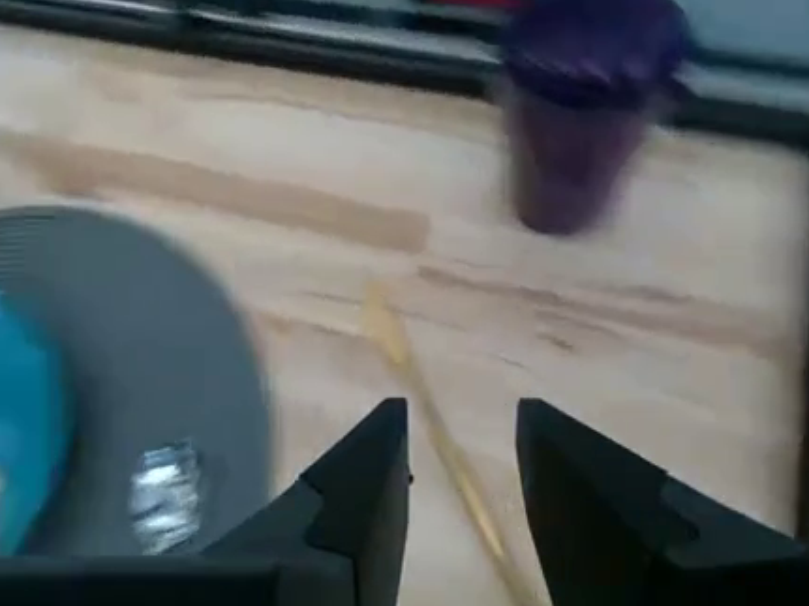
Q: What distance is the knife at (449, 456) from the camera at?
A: 0.313 metres
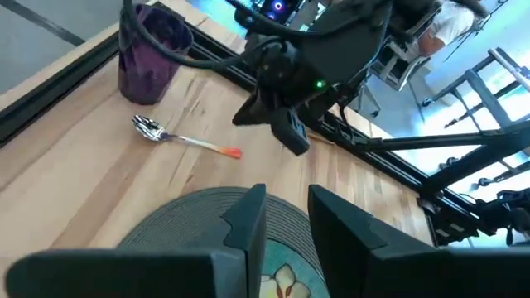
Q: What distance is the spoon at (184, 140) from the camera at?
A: 0.403 metres
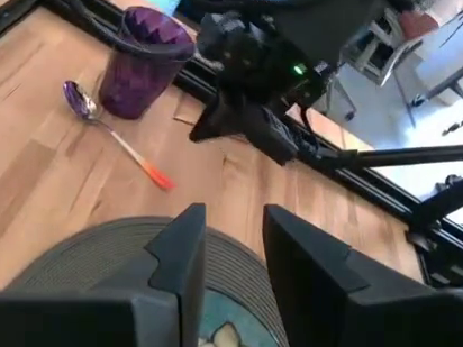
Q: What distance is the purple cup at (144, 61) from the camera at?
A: 0.393 metres
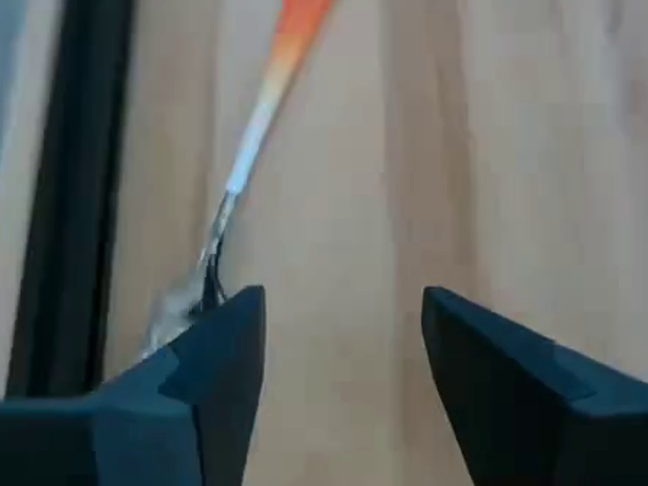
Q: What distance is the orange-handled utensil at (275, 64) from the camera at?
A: 0.184 metres
